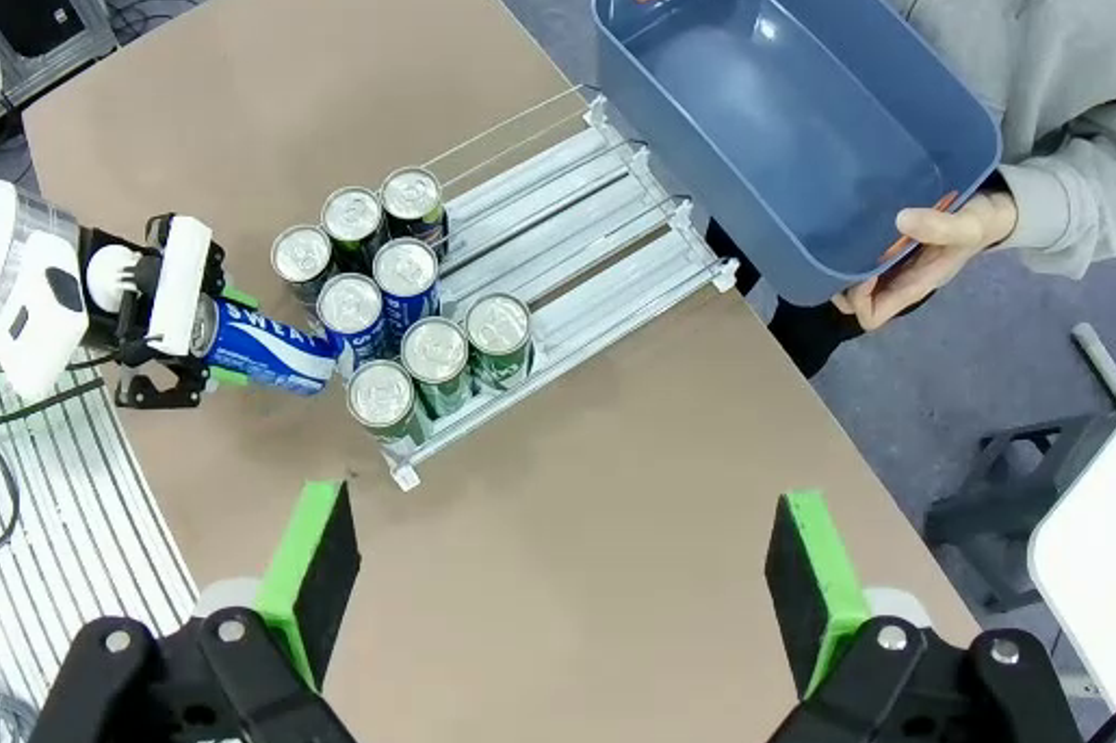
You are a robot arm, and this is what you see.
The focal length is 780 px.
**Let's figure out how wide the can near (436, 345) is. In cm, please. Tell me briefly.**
The can near (436, 345) has a width of 4.6 centimeters.

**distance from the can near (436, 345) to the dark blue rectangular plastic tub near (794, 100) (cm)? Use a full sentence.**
The direct distance between the can near (436, 345) and the dark blue rectangular plastic tub near (794, 100) works out to 34.8 centimeters.

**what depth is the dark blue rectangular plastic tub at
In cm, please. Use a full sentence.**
The depth of the dark blue rectangular plastic tub is 60.4 centimeters.

